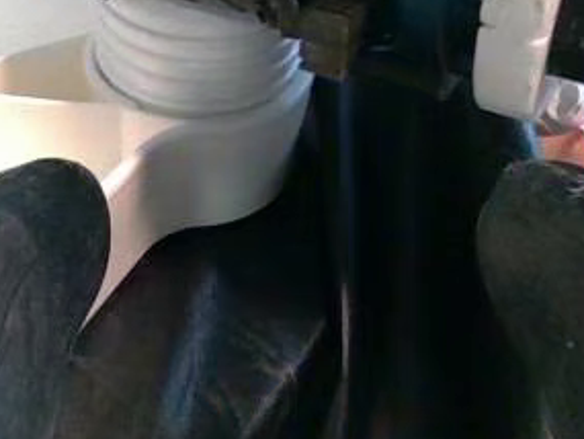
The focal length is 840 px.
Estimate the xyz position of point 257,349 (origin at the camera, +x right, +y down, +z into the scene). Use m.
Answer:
(-0.008, 0.027, 0.178)

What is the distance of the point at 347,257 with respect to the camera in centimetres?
19.5

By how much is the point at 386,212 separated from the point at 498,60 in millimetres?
85

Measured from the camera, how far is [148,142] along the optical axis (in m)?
0.168

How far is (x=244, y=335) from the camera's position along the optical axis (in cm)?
18.0

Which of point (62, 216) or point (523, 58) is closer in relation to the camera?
point (62, 216)

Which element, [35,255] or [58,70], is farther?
[58,70]

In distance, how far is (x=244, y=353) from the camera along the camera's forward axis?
17.7 centimetres

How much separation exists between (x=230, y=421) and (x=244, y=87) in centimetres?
6.7

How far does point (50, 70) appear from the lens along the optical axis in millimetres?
179

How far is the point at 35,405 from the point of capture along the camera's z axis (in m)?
0.073

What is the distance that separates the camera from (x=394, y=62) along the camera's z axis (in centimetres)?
13.4

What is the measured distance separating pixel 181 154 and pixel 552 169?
0.098m

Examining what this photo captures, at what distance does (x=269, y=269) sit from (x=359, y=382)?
3.2 centimetres

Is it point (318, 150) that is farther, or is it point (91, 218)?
point (318, 150)

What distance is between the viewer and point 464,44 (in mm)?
125

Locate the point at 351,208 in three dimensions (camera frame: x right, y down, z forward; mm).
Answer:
(14, -3, 202)

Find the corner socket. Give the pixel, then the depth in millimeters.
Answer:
[199,83], 167 millimeters
